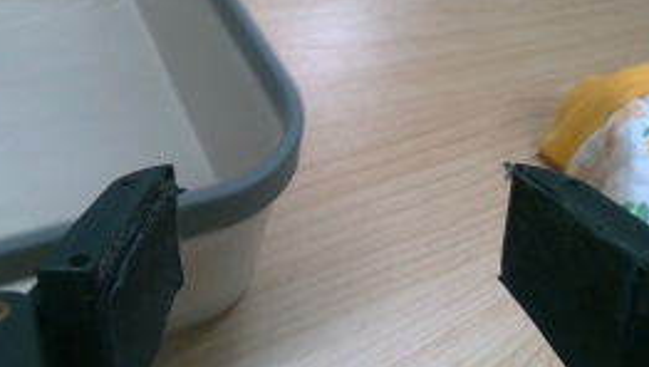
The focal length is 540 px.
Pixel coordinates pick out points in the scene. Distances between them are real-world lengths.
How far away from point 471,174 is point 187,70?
0.511 ft

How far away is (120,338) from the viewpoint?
0.229ft

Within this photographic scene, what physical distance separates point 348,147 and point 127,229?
0.702 ft

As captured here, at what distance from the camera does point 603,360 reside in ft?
0.252

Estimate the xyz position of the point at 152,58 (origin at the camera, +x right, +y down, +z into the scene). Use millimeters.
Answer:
(-100, -72, 303)

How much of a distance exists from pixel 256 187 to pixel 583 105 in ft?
0.682

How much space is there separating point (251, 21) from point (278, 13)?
0.174 meters

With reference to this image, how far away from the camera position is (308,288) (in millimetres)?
226

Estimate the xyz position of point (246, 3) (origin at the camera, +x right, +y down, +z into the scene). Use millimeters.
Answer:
(-53, -121, 358)

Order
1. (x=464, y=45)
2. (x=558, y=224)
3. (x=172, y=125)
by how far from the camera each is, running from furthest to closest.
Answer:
(x=464, y=45), (x=172, y=125), (x=558, y=224)

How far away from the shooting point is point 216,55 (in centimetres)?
21.5

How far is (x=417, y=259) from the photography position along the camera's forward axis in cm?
24.6

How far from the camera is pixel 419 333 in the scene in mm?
223

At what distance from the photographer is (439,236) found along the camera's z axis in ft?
0.843

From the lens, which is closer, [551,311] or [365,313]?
[551,311]

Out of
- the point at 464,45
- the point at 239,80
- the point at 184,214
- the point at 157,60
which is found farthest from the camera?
the point at 464,45

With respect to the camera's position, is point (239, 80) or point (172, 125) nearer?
point (239, 80)

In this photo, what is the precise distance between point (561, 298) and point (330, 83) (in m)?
0.245

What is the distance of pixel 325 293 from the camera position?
227 millimetres

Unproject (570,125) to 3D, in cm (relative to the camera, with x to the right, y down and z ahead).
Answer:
(12.7, -3.0, 28.5)

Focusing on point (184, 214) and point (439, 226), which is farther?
point (439, 226)

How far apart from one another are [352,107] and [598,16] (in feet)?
0.808

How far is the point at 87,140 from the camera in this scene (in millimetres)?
257
